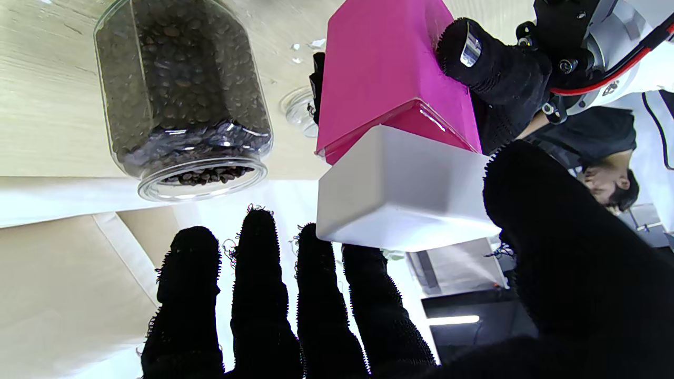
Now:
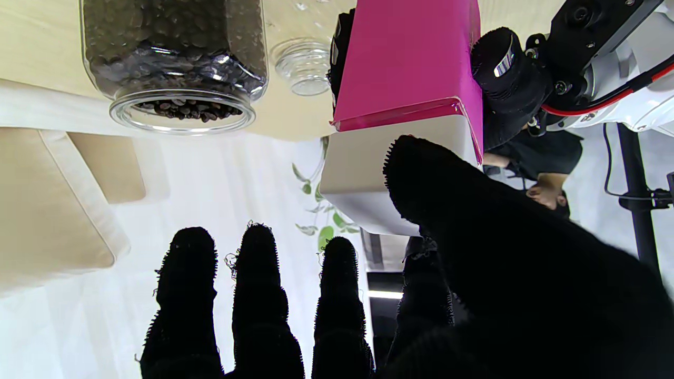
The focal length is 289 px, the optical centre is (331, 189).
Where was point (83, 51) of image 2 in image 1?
[110, 146]
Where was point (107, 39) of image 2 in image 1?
[128, 131]
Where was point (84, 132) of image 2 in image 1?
[131, 209]
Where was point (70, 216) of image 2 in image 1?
[125, 288]
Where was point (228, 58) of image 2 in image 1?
[232, 124]
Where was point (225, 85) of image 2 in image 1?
[233, 149]
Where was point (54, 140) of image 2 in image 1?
[106, 222]
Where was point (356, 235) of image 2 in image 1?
[402, 261]
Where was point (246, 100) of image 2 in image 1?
[255, 158]
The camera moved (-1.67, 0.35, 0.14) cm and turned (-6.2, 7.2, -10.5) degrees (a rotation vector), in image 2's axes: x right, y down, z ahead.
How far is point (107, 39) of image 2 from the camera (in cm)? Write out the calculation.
Same point in image 1: (128, 131)
Lens distortion: small
With the camera's turn undone = (128, 131) rotated by (6.2, -7.2, 10.5) degrees = (79, 44)
Parallax in x = 79 − 107 = -28 px
Pixels from centre = 79 − 331 = -252 px
Depth = (focal length × move right − pixels from centre × move ahead) / parallax = (289 × (-1.67) − (-252) × 0.14) / (-28) = (-482.63 − (-35.28)) / (-28) = -447.35 / (-28) = 16.0 cm
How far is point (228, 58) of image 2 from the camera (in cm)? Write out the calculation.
Same point in image 1: (232, 124)
Lens distortion: small
With the camera's turn undone = (232, 124) rotated by (6.2, -7.2, 10.5) degrees = (203, 64)
Parallax in x = 203 − 228 = -25 px
Pixels from centre = 203 − 331 = -128 px
Depth = (focal length × move right − pixels from centre × move ahead) / parallax = (289 × (-1.67) − (-128) × 0.14) / (-25) = (-482.63 − (-17.92)) / (-25) = -464.71 / (-25) = 18.6 cm
